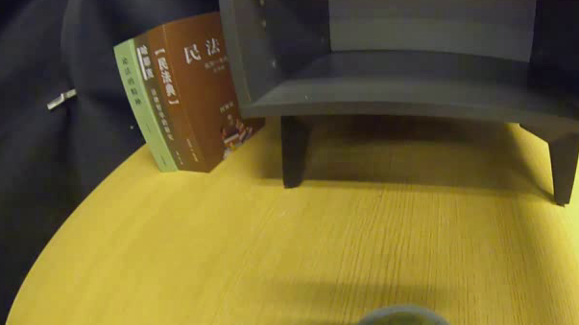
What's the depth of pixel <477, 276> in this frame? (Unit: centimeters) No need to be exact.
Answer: Pixel <477, 276> sits about 21 cm away.
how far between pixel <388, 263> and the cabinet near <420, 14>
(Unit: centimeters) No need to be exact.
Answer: About 45 cm.
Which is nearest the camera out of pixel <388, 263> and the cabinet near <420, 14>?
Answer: Looks like pixel <388, 263>.
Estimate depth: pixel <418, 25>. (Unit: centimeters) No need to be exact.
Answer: Roughly 45 cm from the viewpoint.
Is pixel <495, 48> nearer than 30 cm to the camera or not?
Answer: No
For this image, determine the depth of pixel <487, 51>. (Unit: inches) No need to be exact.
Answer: Pixel <487, 51> sits about 16 in away.
